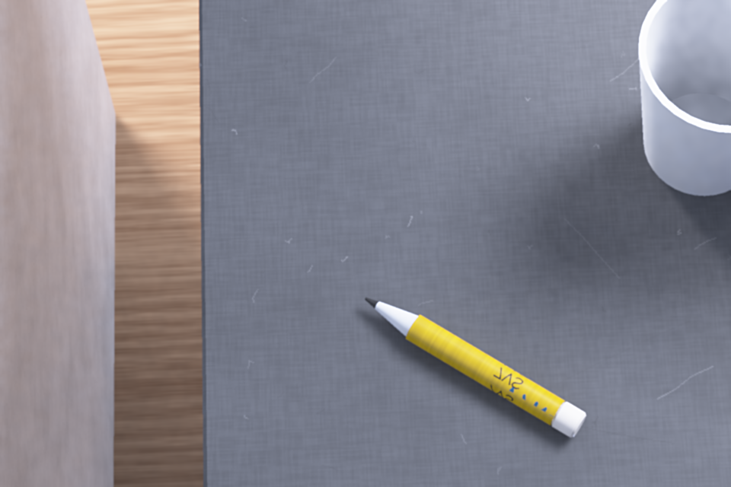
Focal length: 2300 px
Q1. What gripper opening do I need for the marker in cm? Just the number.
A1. 1.3

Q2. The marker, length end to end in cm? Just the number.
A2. 12.1

